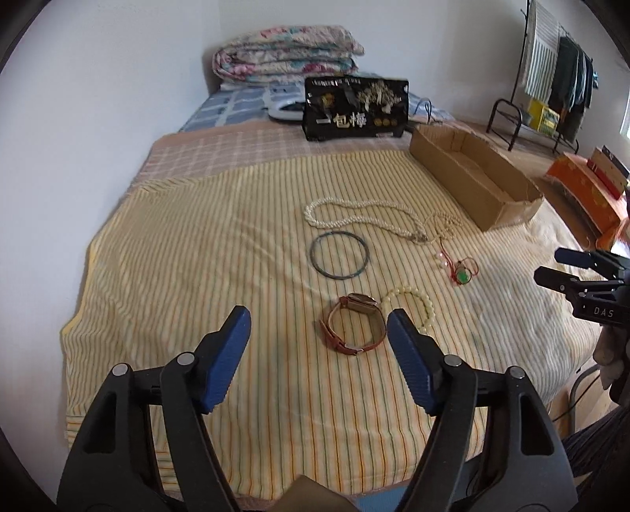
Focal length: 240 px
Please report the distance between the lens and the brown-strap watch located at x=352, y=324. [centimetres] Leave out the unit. 23.2
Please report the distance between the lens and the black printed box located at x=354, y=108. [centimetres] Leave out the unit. 44.7
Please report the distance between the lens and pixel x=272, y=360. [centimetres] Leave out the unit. 20.7
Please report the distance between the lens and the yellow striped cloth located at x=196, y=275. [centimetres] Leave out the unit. 26.2
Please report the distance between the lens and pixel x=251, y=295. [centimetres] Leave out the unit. 25.0
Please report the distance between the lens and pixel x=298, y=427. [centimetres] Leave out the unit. 16.6
